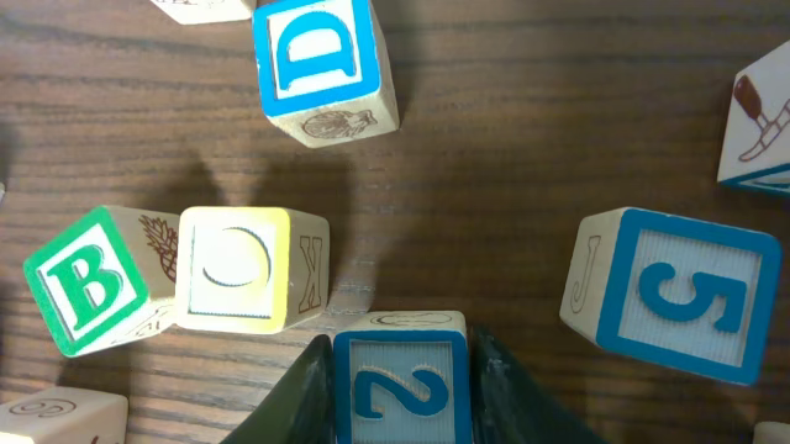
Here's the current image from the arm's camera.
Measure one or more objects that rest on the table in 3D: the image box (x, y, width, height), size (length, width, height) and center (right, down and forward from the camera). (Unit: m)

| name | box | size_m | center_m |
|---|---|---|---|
| wooden toy block | [560, 208, 221, 177] | [0.030, 0.029, 0.033] | [0.058, 0.015, 0.093] |
| wooden toy block | [177, 207, 153, 127] | [0.029, 0.028, 0.034] | [-0.035, 0.012, 0.107] |

